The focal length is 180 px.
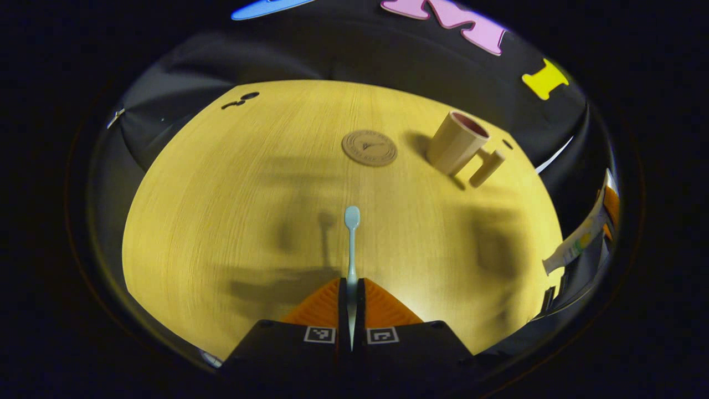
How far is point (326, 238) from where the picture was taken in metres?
0.189

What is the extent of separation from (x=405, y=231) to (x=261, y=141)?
28.9 centimetres

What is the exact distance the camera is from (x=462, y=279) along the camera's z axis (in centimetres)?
17.6

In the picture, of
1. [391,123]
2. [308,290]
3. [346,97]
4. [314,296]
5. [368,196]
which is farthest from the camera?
[346,97]

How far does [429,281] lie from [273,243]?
184 millimetres

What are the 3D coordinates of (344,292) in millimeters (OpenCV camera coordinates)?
(-6, 72, 112)

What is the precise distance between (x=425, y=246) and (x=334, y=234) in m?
0.110

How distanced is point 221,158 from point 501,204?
528 millimetres

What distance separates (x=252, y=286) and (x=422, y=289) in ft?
0.606

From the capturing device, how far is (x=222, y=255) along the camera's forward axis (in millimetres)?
157

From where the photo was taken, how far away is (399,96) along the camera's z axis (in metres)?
0.441

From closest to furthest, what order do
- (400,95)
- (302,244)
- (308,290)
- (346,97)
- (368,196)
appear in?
1. (308,290)
2. (302,244)
3. (368,196)
4. (346,97)
5. (400,95)

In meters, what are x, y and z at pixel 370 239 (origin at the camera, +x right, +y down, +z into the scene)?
(0.019, 0.046, 0.195)

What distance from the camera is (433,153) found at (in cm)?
26.1

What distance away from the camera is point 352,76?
15.88 inches

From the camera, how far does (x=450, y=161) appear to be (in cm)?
24.0

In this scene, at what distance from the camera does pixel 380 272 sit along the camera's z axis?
174 millimetres

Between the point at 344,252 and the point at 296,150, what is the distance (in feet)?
0.632

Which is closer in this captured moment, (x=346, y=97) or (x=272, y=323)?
(x=272, y=323)

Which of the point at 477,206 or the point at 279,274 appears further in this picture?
the point at 477,206

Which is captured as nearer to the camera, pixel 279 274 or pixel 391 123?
pixel 279 274

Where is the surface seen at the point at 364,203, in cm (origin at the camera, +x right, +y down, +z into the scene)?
(1.3, -0.1, 22.1)

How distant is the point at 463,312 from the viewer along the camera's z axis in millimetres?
149
